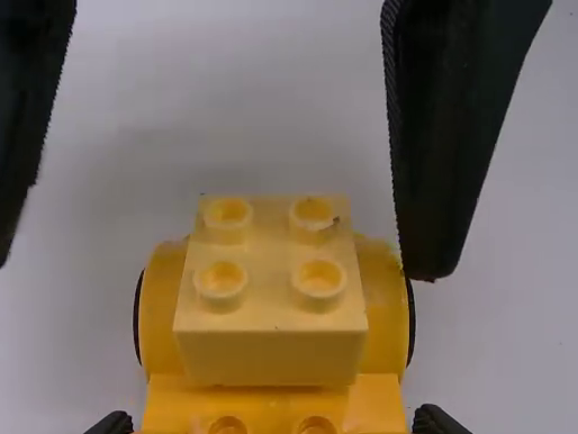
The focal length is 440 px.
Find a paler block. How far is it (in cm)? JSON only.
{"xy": [270, 354], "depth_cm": 7.8}
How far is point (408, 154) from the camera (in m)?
0.082
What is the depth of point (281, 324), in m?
0.074
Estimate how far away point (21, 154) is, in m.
0.084
